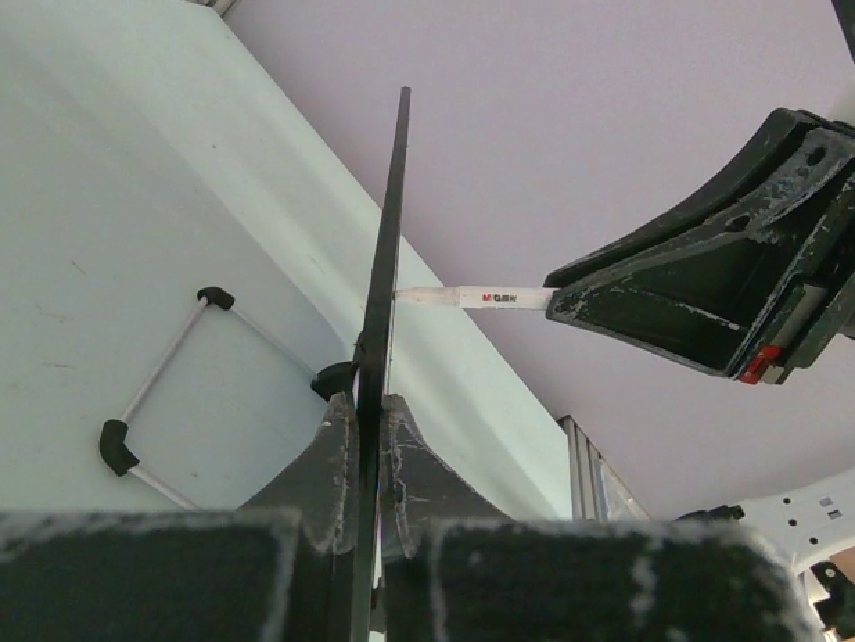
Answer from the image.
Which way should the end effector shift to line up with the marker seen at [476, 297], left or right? right
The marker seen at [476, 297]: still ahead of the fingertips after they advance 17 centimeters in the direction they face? No
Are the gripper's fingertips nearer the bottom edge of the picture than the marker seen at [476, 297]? Yes
